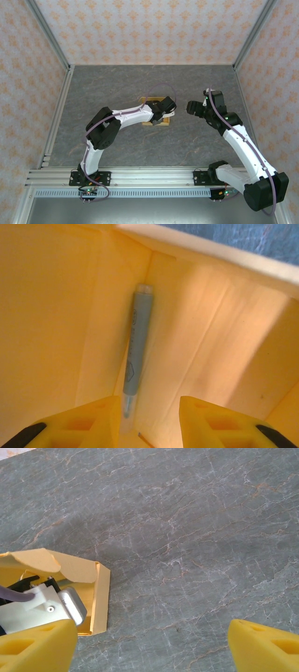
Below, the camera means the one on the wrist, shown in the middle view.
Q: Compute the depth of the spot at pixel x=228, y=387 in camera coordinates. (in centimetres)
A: 11.0
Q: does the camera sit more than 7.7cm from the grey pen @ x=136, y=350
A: Yes.
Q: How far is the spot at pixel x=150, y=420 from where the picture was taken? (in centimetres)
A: 14.9
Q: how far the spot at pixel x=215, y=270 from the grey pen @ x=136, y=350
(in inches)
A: 2.7
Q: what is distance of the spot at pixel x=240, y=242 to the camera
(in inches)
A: 3.5
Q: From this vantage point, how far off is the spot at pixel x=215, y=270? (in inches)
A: 3.8
